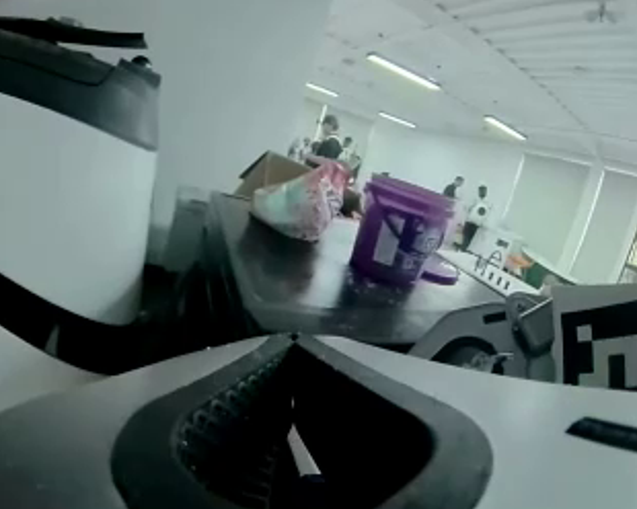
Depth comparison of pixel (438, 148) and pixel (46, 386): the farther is pixel (438, 148).
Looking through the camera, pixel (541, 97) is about 3.2 meters away.
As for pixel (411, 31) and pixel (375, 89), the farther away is pixel (375, 89).
